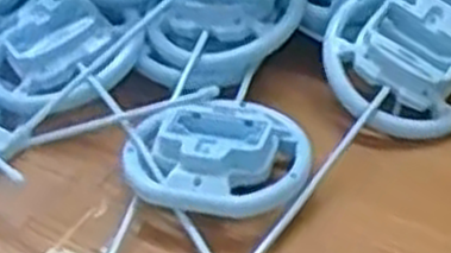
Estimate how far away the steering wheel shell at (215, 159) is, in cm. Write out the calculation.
Opposite edges: (121, 150), (311, 169)
Actual span ≈ 10.8 cm
Span in pixels = √((311 − 121)² + (169 − 150)²) = 191 px
Focal length ≈ 950 px
Depth = focal length × actual span / span in pixels = 950 × 10.8 / 191 = 53.7 cm
